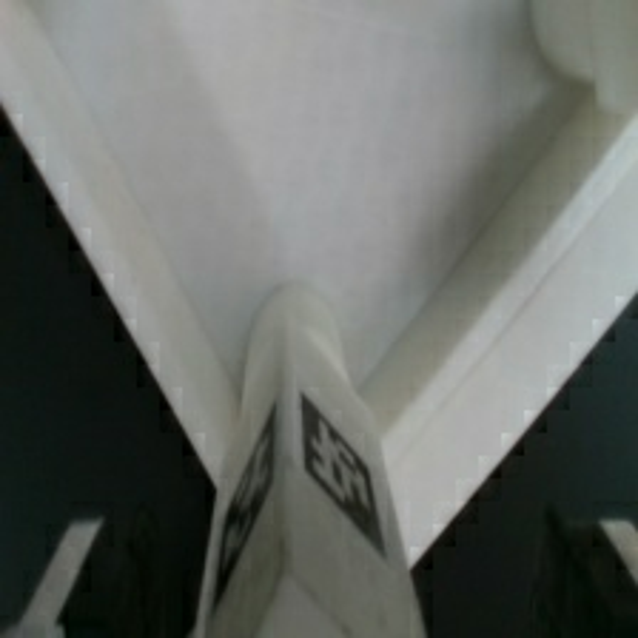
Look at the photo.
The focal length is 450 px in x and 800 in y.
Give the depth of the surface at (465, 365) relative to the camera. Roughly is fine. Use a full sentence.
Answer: The depth of the surface at (465, 365) is 0.13 m.
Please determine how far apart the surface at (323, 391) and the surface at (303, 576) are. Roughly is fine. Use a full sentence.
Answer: The Euclidean distance from the surface at (323, 391) to the surface at (303, 576) measures 0.04 m.
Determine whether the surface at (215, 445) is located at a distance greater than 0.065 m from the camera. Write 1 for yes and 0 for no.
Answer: 1
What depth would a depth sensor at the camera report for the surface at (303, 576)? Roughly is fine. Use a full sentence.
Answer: The distance between the lens and the surface at (303, 576) is 0.07 m.
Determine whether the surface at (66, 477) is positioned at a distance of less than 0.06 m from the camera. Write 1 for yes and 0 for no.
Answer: 0
